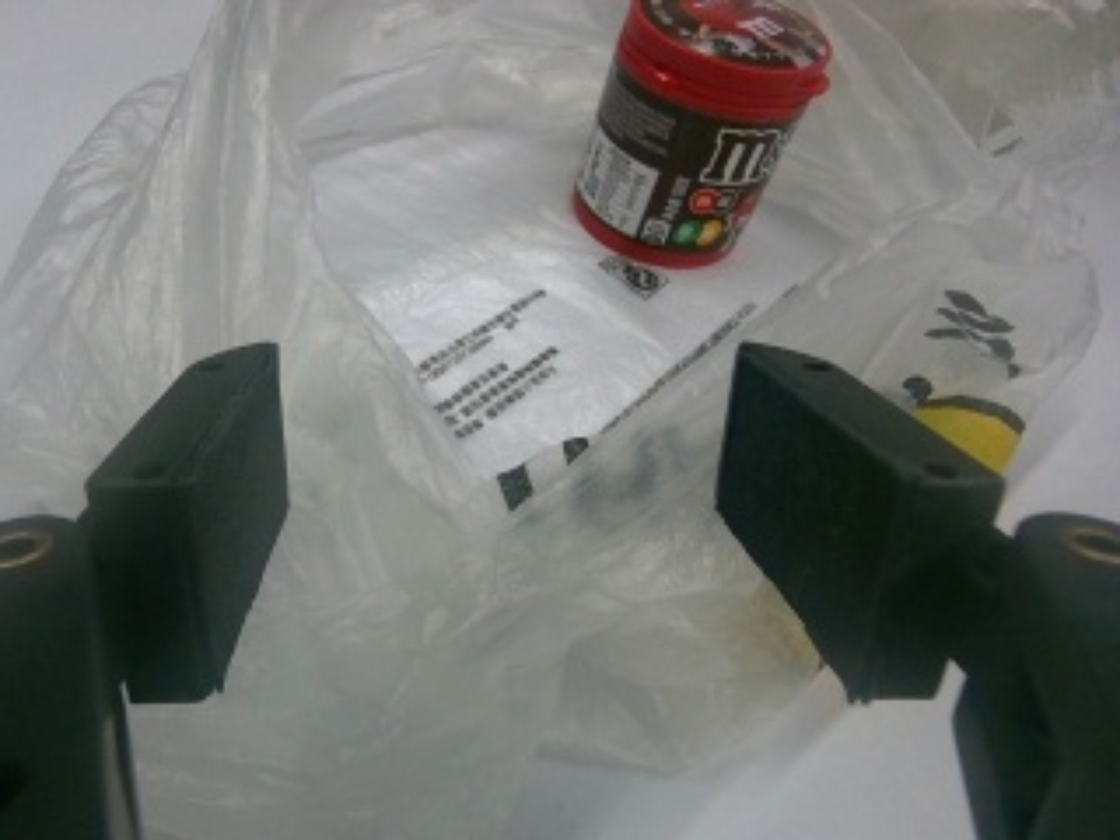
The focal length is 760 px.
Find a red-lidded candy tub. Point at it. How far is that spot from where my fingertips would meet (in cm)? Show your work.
Where the fingertips would meet: pixel (488, 387), depth ≈ 10.8 cm
Red-lidded candy tub: pixel (701, 124), depth ≈ 23.3 cm
Forward = object depth − fingertip depth = 23.3 − 10.8 = 12.5 cm
Right of the fingertips ≈ 7.1 cm
Down from the fingertips ≈ -8.6 cm
Distance = √(forward² + right² + down²) = √(12.5² + 7.1² + (-8.6)²) = 16.8 cm
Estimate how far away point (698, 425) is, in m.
0.166
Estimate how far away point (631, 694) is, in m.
0.159
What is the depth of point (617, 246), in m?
0.272
